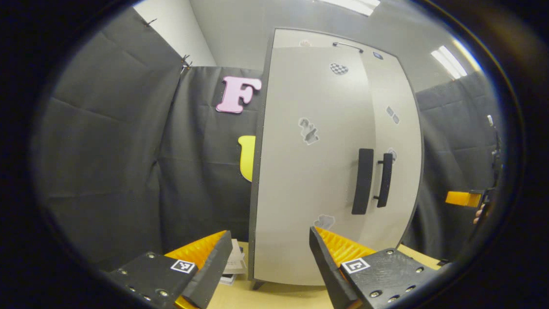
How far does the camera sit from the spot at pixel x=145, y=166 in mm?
612 mm
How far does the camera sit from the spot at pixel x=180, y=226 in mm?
684 mm
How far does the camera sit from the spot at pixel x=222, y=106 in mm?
964 mm
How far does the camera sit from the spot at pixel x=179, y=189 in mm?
748 mm
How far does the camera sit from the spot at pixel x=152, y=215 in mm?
575 mm
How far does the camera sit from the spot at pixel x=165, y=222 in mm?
657 mm
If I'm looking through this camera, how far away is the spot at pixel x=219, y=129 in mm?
920 mm
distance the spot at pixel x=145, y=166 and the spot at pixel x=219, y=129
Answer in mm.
523 mm
